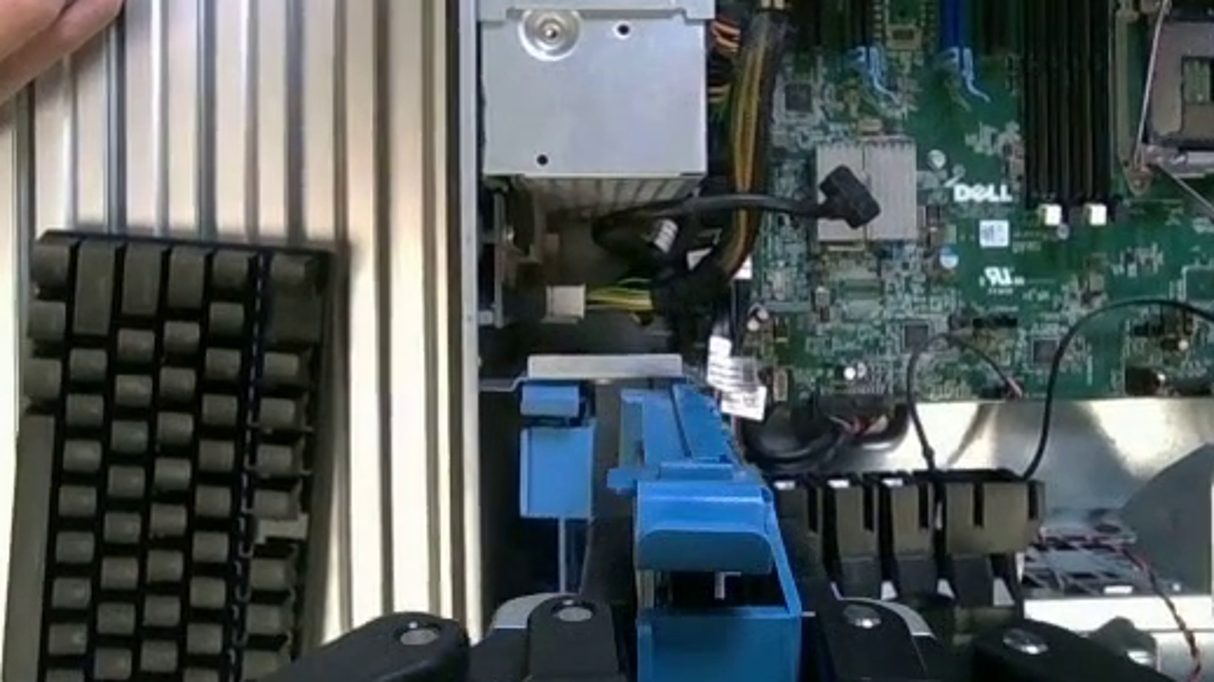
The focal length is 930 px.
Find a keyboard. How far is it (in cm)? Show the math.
Position in the image: (160, 493)
Edges: (14, 519), (306, 541)
Span in the image = √((306 - 14)² + (541 - 519)²) = 293 px
Physical span ≈ 12.1 cm
Distance from the camera = focal length × physical span / span in the image = 930 × 12.1 / 293 = 38.4 cm
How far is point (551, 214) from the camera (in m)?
0.36
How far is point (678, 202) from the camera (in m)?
0.32
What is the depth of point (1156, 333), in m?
0.41
